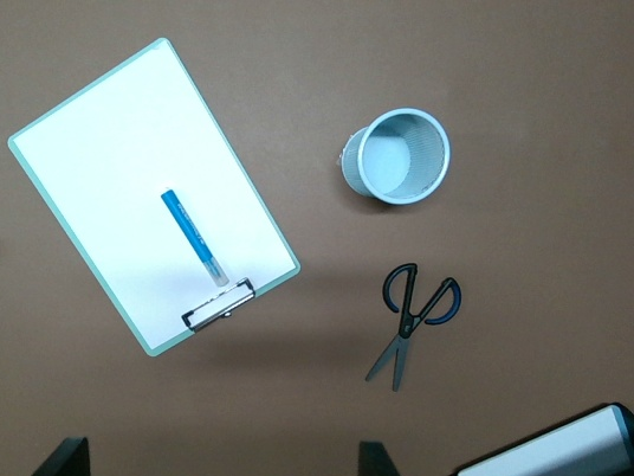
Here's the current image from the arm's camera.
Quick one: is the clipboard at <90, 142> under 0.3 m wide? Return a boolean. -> True
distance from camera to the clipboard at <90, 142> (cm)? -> 53.0
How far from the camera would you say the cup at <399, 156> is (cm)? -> 52.8
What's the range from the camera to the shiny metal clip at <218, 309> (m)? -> 0.563
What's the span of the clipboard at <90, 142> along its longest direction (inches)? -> 12.3
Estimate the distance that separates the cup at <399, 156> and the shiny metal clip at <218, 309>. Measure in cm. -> 27.9
